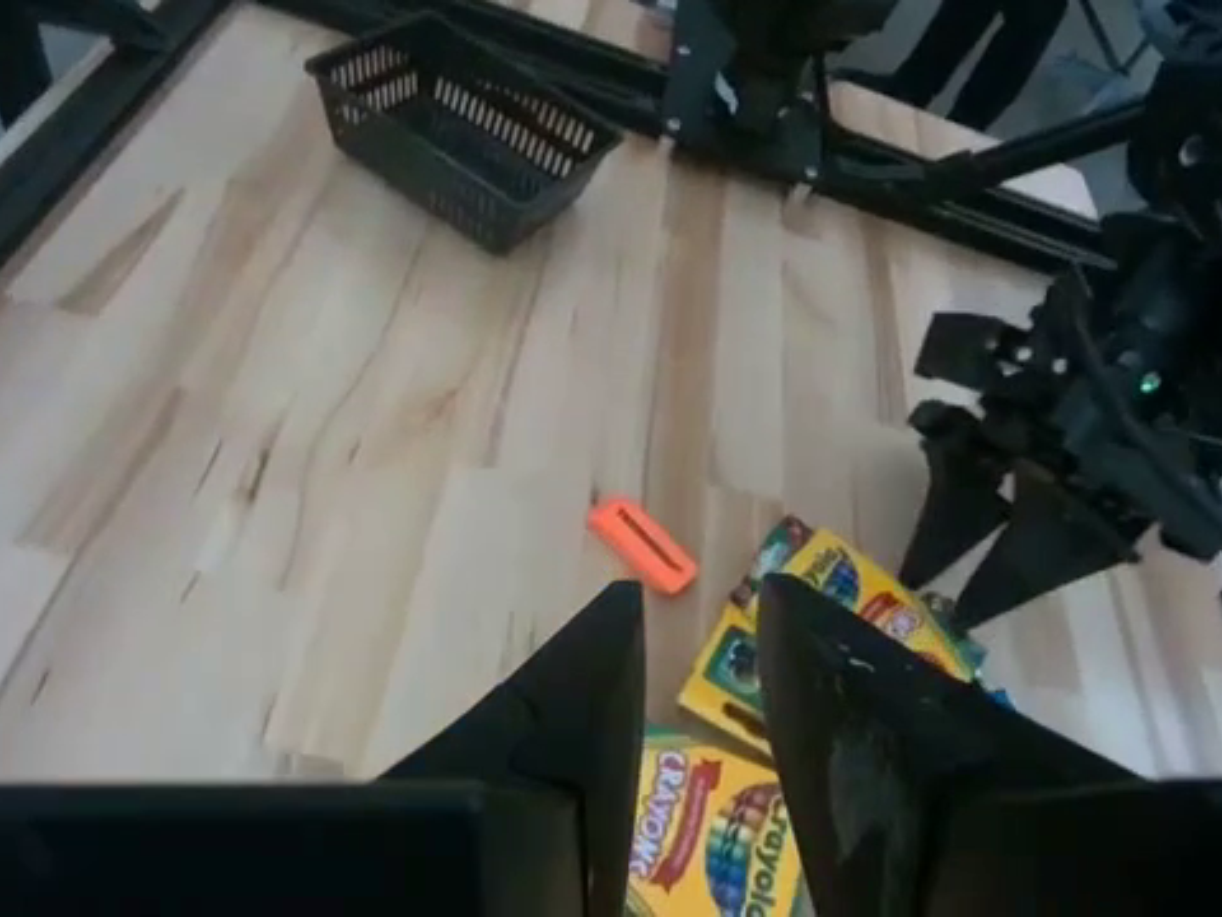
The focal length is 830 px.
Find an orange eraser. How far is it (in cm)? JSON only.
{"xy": [632, 533], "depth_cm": 40.1}
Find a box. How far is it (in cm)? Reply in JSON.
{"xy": [716, 864], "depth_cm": 31.0}
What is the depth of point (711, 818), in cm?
32.1
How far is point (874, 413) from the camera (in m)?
0.517
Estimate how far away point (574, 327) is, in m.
0.480
